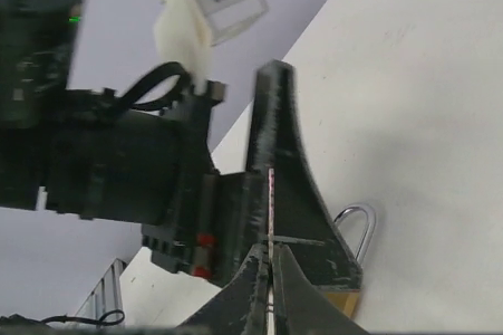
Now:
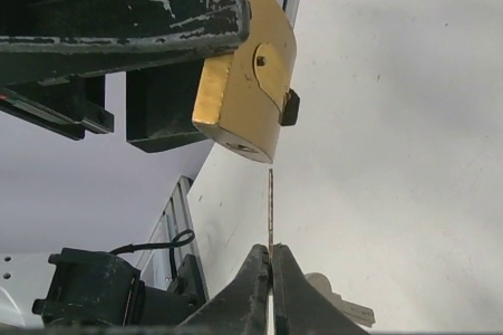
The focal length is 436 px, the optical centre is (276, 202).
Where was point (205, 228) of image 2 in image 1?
[134, 309]
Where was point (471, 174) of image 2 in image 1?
hidden
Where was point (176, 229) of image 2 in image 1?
[104, 308]
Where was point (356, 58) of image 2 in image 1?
hidden
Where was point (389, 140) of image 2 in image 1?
hidden
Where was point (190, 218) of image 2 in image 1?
[120, 298]
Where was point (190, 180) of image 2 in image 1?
[124, 263]
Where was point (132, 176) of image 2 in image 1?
[67, 254]
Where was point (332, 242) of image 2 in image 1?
hidden
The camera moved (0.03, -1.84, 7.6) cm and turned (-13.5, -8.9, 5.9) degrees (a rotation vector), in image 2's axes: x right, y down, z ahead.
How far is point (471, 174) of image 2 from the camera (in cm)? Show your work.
Match in image 1: hidden, so can't triangulate
Estimated depth ≈ 22.9 cm
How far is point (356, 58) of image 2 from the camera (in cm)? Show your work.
Match in image 1: hidden, so can't triangulate
Estimated depth ≈ 37.2 cm
